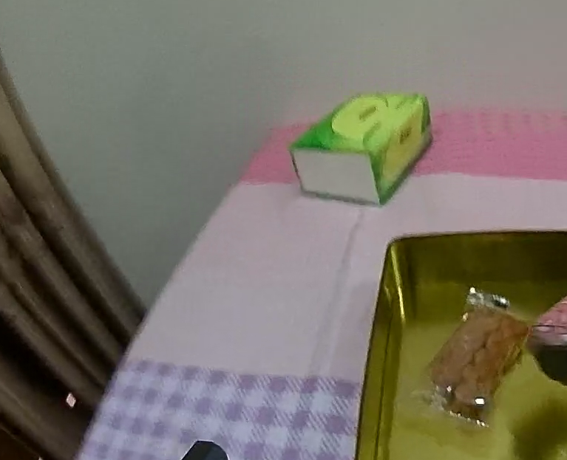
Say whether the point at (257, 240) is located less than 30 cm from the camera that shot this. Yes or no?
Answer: no
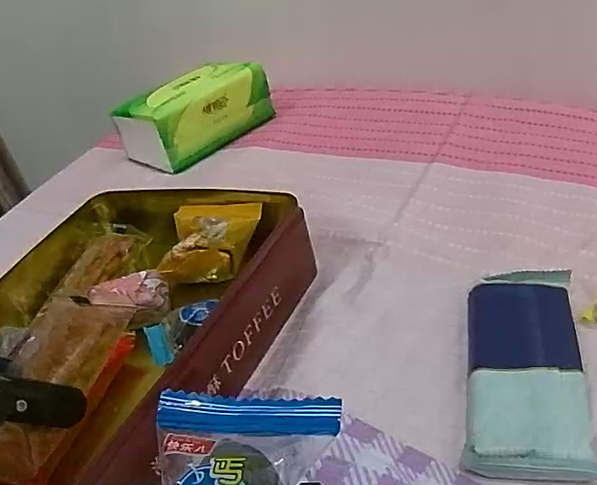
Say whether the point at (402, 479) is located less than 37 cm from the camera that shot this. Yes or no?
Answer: yes
